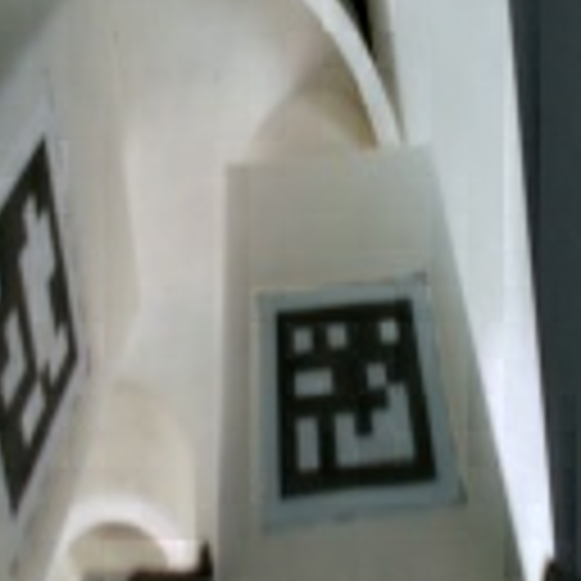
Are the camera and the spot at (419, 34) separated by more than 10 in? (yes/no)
No.
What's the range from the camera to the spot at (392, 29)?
Approx. 0.121 m.
